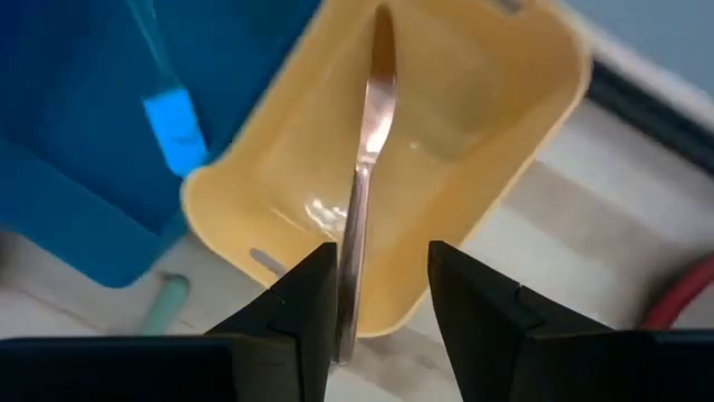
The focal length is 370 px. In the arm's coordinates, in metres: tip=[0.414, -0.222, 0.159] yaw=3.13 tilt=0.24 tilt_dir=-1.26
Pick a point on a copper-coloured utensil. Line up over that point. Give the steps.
Copper-coloured utensil: pixel (363, 191)
Spot straight below the gripper: (386, 195)
Error right in the image ≈ -0.014 m
Error up in the image ≈ 0.009 m
Image right, in the arm's axes = (cos(yaw), sin(yaw)) = (cos(3.13), sin(3.13)) = (-1.000, 0.012)
Image up, in the arm's axes = (-sin(yaw), cos(yaw)) = (-0.012, -1.000)
Move = error right × image right + error up × image up = -0.014 × (-1.000, 0.012) + 0.009 × (-0.012, -1.000) = (0.014, -0.009) m
New position = tip + move = (0.414, -0.222) + (0.014, -0.009) = (0.428, -0.231) m
Distance to move = √(0.014² + (-0.009)²) = 0.017 m
Lined up before moving (within 0.02 m)? 0.017 < 0.02, so yes
